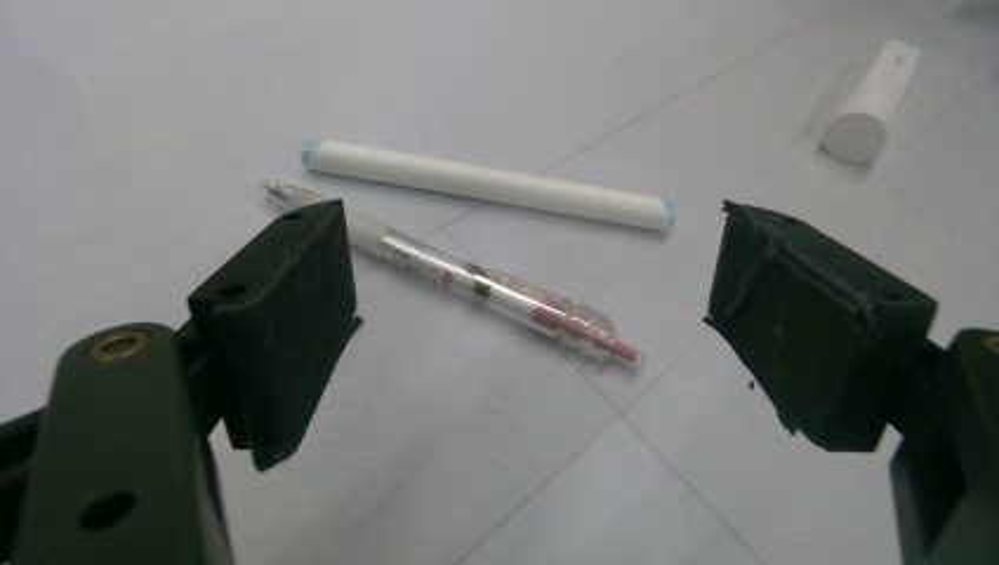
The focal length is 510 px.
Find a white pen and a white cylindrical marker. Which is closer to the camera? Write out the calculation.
White pen: pixel (564, 318), depth ≈ 16.8 cm
White cylindrical marker: pixel (573, 198), depth ≈ 19.7 cm
Comparison: 16.8 < 19.7
Answer: white pen
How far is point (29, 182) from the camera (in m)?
0.187
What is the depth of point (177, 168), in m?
0.198
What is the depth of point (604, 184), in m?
0.214
